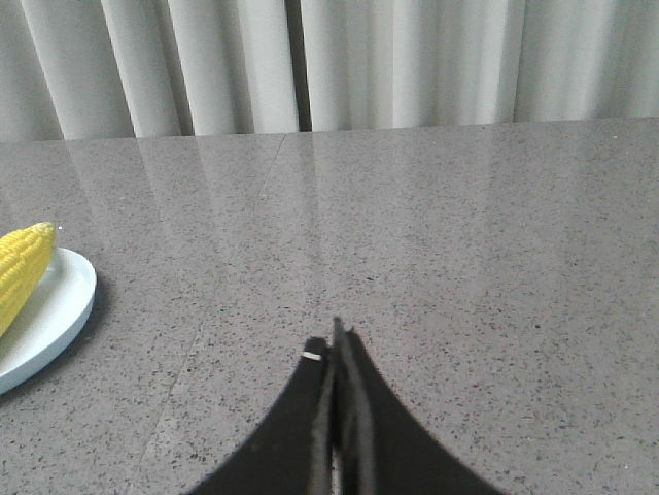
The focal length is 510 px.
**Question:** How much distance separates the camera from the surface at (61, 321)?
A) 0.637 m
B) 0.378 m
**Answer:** B

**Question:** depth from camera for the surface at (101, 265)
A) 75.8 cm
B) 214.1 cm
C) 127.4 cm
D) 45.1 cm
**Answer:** D

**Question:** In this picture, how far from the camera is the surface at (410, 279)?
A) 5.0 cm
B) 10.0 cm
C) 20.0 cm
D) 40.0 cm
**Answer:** D

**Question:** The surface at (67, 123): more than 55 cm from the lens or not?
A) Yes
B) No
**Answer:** A

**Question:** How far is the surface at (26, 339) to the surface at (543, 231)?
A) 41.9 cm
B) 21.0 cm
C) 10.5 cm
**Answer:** A

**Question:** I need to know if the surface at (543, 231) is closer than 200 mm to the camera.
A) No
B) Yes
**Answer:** A

